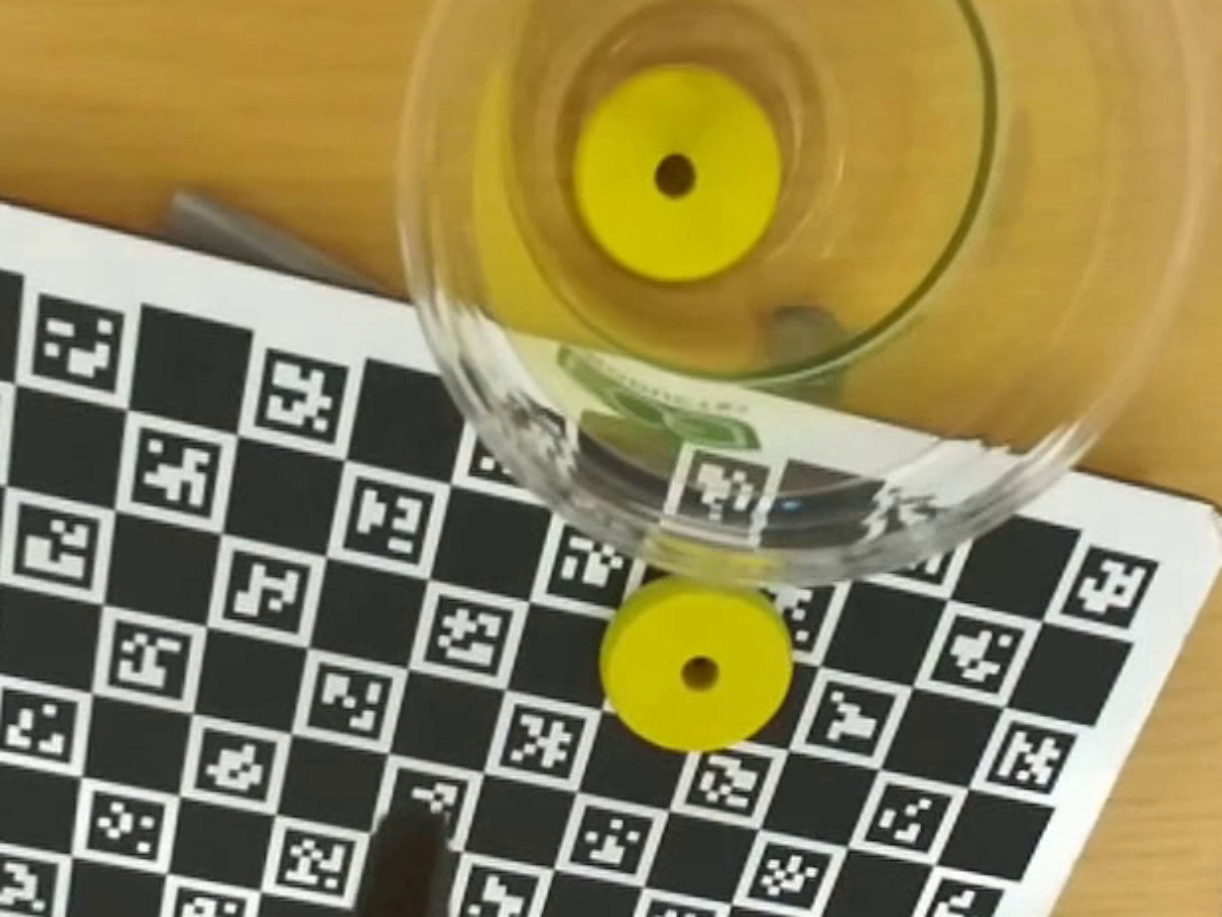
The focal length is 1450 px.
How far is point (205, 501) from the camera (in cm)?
27.2
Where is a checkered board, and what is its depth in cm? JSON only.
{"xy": [110, 598], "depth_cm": 28.1}
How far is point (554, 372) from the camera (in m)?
0.263
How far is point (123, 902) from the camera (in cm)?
31.2
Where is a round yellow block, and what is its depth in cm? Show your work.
Location: (699, 642)
Endpoints: (600, 651), (787, 684)
Size in the image = √((787 - 600)² + (684 - 651)²) = 190 px
Physical size ≈ 3.7 cm
Distance = focal length × physical size / size in the image = 1450 × 3.7 / 190 = 28.2 cm
